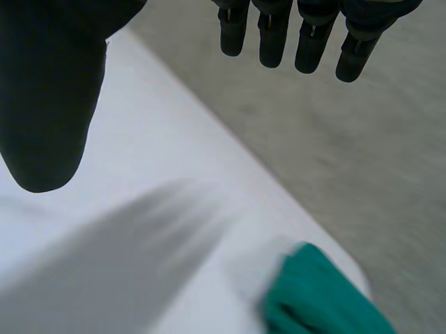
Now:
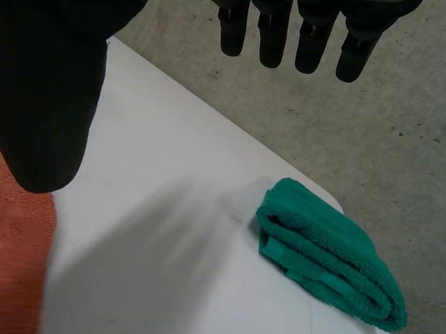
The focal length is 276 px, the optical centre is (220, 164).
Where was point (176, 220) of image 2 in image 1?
[168, 293]
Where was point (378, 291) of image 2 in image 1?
out of view
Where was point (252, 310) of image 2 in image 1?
out of view
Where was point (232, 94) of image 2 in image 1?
[260, 133]
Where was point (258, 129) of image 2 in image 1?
[282, 174]
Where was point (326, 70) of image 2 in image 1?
[367, 126]
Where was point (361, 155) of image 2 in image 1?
[393, 224]
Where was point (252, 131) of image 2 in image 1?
[275, 175]
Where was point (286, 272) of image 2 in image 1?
out of view
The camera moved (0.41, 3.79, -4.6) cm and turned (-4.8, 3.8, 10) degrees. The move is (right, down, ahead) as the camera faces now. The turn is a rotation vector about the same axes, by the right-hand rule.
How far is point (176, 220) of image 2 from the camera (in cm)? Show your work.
Match in image 1: (168, 293)
Lens distortion: small
Without the rotation = (168, 293) rotated by (4.8, -3.8, -10) degrees = (172, 276)
Disparity in y = 276 - 220 = 56 px
Pixels from centre = 276 - 164 = 112 px
Depth = (focal length * move down - pixels from centre * move ahead) / disparity = (276 * 3.79 - 112 * (-4.6)) / 56 = (1046.04 - (-515.2)) / 56 = 1561.24 / 56 = 27.9 cm
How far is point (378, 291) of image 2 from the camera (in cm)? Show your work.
Match in image 1: out of view, so can't triangulate
Estimated depth: about 27.8 cm
